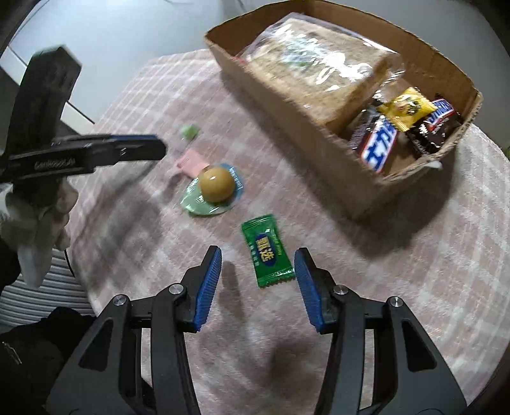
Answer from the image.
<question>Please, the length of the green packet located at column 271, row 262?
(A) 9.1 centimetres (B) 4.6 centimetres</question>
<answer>B</answer>
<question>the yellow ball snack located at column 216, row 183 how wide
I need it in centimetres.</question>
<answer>2.6 centimetres</answer>
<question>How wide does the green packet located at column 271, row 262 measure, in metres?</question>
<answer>0.022 metres</answer>
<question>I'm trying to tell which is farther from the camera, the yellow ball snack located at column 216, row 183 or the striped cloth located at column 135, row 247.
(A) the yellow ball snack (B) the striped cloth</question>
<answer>B</answer>
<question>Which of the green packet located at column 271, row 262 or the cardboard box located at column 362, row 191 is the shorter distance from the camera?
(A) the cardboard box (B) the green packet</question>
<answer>A</answer>
